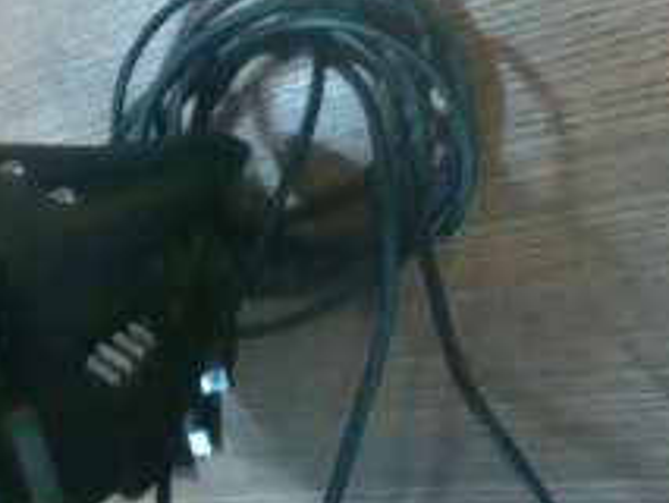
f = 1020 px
Q1. What distance is the spot at pixel (406, 149) from the camera at?
A1. Approximately 10 inches

Q2. What's the camera depth reading for the spot at pixel (566, 61)?
A2. Approximately 9 inches

Q3. what depth is the spot at pixel (350, 356) at
A3. Approximately 11 inches

